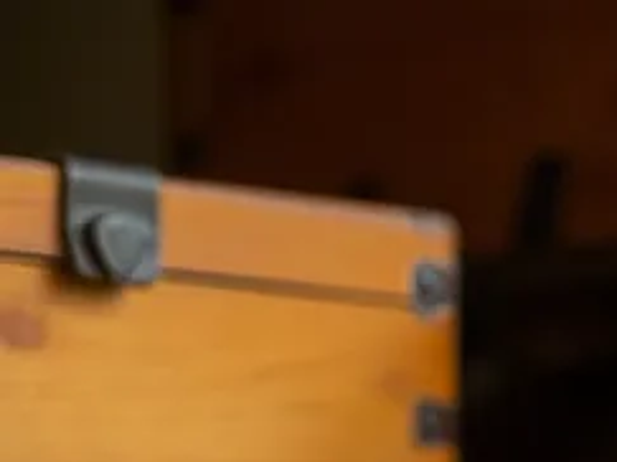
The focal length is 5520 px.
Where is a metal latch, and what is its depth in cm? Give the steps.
Location: (110, 222)
Opposite edges: (90, 161), (130, 283)
Span in the image = √((130 − 90)² + (283 − 161)²) = 128 px
True span ≈ 4.3 cm
Depth = focal length × true span / span in the image = 5520 × 4.3 / 128 = 185.4 cm
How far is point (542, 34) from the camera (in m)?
2.142
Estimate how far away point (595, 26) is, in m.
2.112
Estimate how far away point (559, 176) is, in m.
2.137
